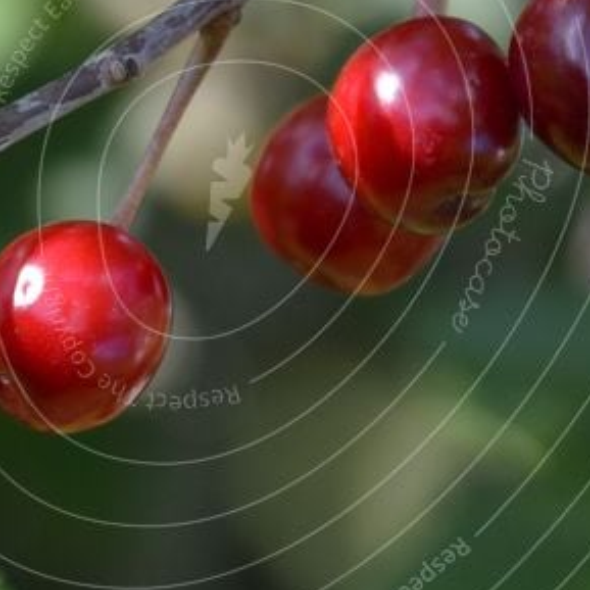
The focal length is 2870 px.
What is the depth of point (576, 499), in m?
0.291
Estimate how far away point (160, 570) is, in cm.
32.2
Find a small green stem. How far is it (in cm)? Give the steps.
Pixel: (174, 113)
Edge pixels: (117, 225), (229, 9)
Span in pixels = sqrt((229 - 117)^2 + (225 - 9)^2) = 243 px
Physical span: about 1.9 cm
Distance = focal length * physical span / span in pixels = 2870 * 1.9 / 243 = 22.4 cm
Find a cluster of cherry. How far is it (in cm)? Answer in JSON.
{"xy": [388, 160], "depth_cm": 22.4}
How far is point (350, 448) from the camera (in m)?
0.329
